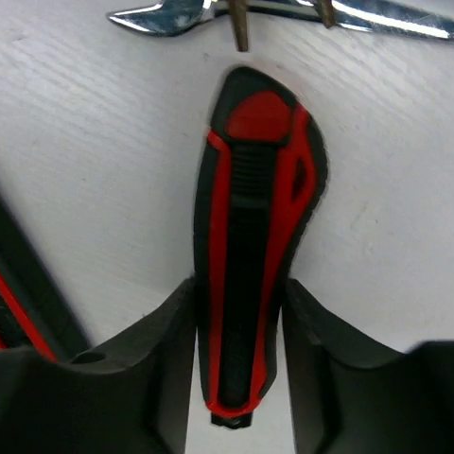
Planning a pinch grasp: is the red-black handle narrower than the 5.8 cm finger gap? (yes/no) yes
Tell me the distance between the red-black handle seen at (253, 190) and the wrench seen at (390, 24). approx. 6.1 cm
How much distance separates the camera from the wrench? approx. 10.4 cm
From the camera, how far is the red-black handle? approx. 11.3 cm
